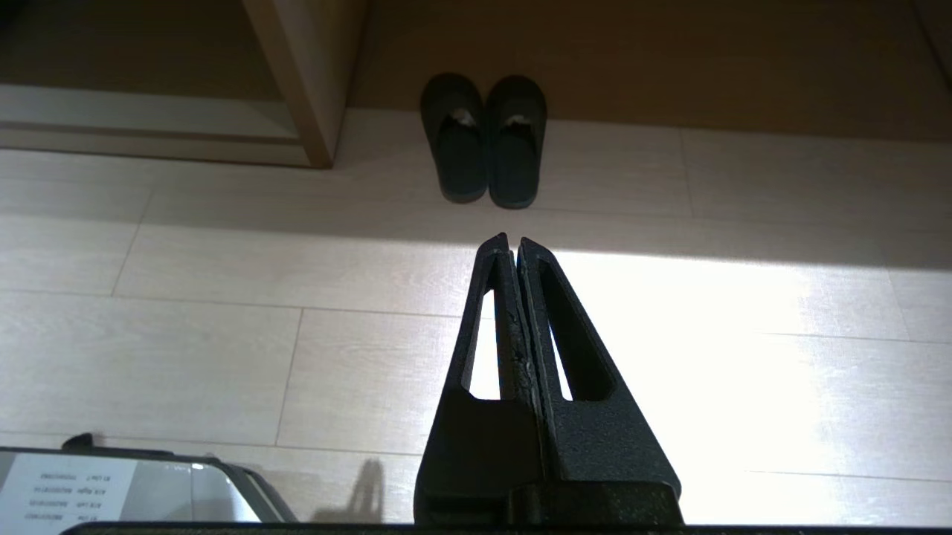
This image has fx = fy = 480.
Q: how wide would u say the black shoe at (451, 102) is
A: 0.092m
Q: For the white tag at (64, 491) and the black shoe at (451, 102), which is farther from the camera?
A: the black shoe
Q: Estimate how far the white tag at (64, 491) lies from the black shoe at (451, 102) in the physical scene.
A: 0.697m
